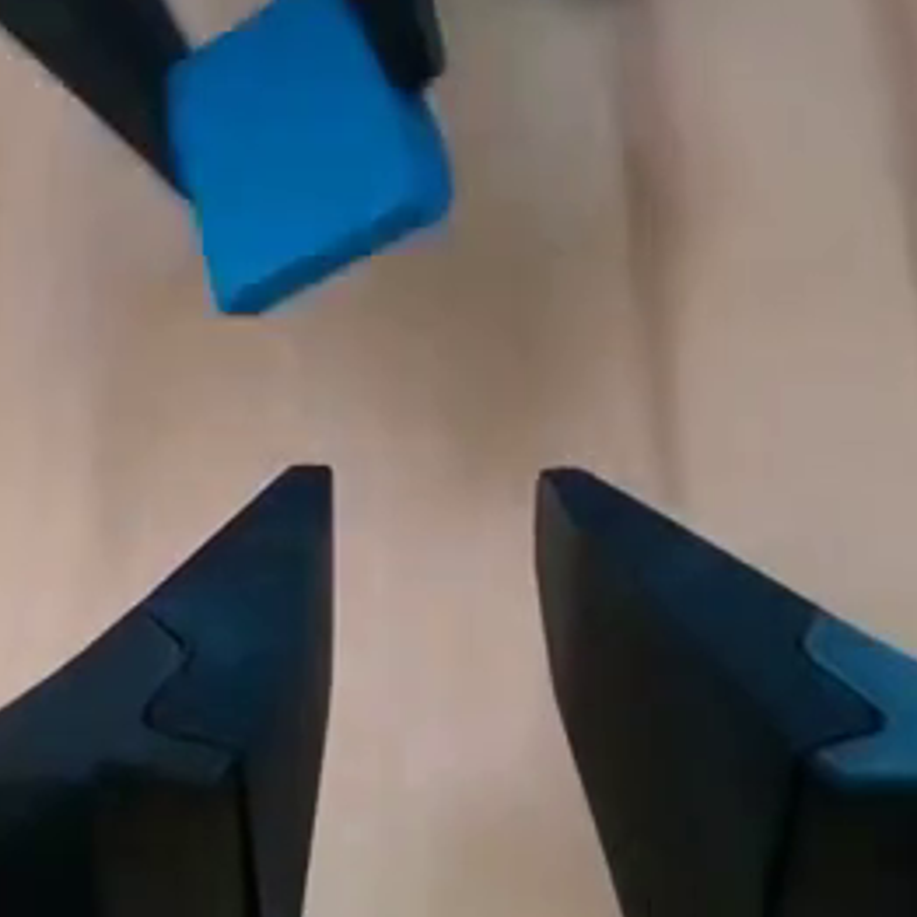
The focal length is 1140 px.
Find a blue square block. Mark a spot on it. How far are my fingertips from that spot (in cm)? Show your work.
Where the fingertips would meet: pixel (429, 537), depth ≈ 11.0 cm
Blue square block: pixel (309, 155), depth ≈ 13.7 cm
Forward = object depth - fingertip depth = 13.7 - 11.0 = 2.7 cm
Right of the fingertips ≈ -1.2 cm
Down from the fingertips ≈ -4.1 cm
Straight-line distance = √(forward² + right² + down²) = √(2.7² + (-1.2)² + (-4.1)²) = 5.1 cm
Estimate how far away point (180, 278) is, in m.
0.24
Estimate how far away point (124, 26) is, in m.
0.16
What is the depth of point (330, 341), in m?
0.23
